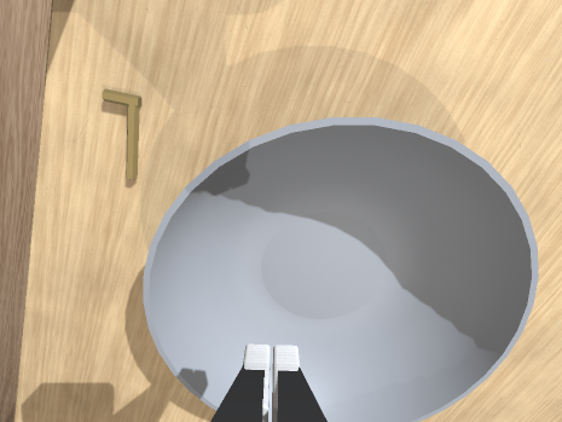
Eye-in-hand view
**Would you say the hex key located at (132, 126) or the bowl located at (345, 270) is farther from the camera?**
The bowl

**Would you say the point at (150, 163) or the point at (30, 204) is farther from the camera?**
The point at (30, 204)

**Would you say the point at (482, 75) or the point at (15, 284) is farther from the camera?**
The point at (15, 284)

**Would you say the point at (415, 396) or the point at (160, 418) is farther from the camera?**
The point at (160, 418)

